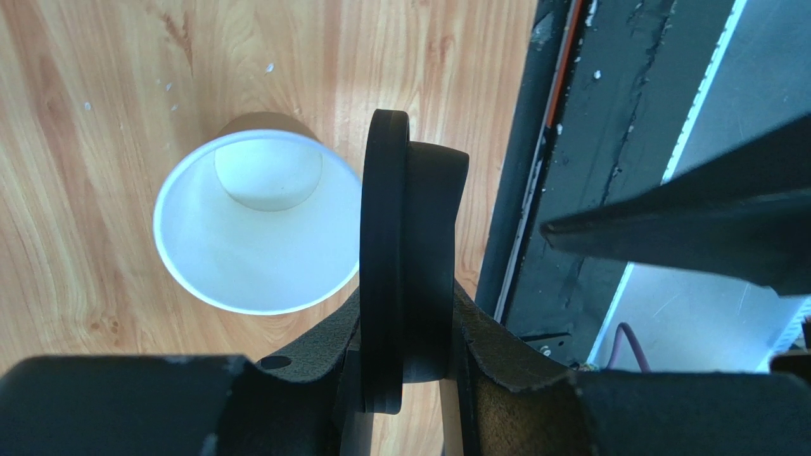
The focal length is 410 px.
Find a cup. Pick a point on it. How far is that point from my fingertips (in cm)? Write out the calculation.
Where the fingertips would meet: pixel (409, 284), depth ≈ 14.9 cm
Cup: pixel (257, 217), depth ≈ 25.0 cm
Ahead = object depth − fingertip depth = 25.0 − 14.9 = 10.1 cm
Right of the fingertips ≈ -9.3 cm
Down from the fingertips ≈ -2.8 cm
Distance = √(ahead² + right² + down²) = √(10.1² + (-9.3)² + (-2.8)²) = 14.0 cm
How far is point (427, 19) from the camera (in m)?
0.239
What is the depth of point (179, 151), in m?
0.233
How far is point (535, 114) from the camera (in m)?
0.297
